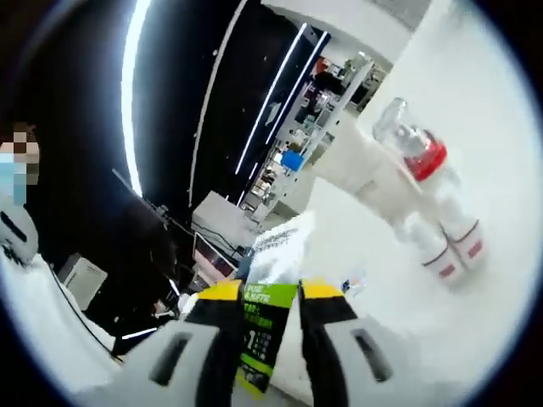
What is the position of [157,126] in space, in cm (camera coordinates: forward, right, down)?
(198.5, -159.2, -107.0)

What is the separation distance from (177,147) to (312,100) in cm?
354.2

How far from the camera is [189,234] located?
0.812m

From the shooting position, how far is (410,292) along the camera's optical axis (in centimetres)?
14.6

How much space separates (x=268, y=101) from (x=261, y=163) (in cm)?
208.0

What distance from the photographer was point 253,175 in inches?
231.92

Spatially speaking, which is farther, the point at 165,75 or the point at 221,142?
the point at 221,142

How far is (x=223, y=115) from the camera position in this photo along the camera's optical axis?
3333mm

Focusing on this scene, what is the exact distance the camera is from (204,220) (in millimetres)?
4372

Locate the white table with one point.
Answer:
[500, 152]

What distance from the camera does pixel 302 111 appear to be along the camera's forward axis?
4.544 metres

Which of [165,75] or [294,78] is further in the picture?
[294,78]

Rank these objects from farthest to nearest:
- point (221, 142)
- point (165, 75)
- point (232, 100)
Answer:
point (221, 142)
point (232, 100)
point (165, 75)

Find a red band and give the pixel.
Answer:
(430,161)

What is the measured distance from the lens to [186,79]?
5.932 feet

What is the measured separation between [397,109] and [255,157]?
5958 mm

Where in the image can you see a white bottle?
[430, 244]

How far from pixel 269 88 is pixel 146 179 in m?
3.620

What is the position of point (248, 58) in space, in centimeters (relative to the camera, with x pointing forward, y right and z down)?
(254.2, -41.5, -271.3)

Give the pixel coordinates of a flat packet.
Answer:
(271, 326)

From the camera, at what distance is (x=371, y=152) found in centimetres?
11.6
